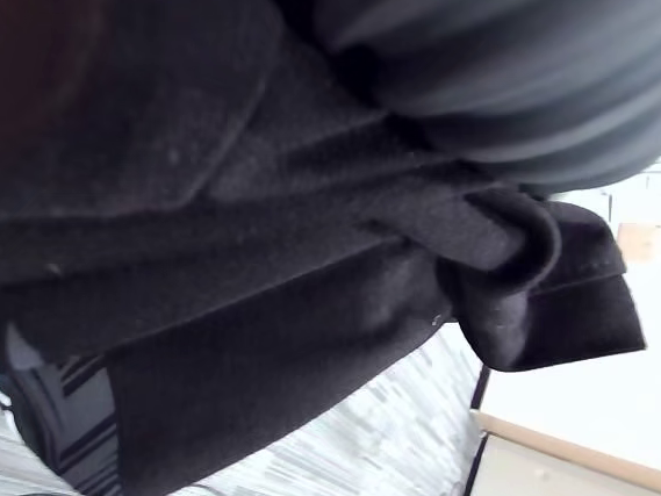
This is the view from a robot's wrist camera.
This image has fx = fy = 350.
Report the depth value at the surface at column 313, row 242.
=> The depth is 7.5 cm.
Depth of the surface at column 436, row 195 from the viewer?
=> Approximately 7.3 cm.
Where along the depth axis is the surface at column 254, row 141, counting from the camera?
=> Maybe 6.2 cm.
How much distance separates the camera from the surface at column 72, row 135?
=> 7.9 cm, roughly.
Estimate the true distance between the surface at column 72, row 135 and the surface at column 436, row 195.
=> That's roughly 7.8 cm.
